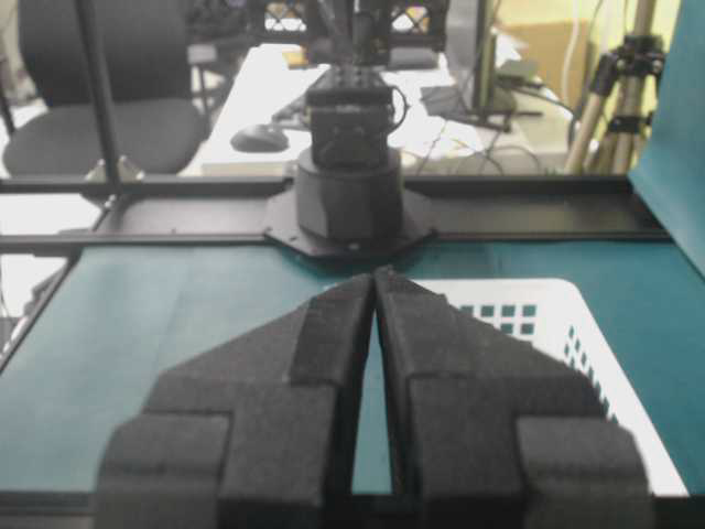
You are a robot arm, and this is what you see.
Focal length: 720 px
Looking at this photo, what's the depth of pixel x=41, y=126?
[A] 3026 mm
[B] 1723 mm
B
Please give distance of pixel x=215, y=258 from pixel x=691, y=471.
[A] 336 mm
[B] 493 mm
B
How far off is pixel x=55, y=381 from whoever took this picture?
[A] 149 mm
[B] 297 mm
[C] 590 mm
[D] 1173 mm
C
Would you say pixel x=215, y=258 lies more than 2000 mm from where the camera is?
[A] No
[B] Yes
A
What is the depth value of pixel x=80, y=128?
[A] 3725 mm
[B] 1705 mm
B
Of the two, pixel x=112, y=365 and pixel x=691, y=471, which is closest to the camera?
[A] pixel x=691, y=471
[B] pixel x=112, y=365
A
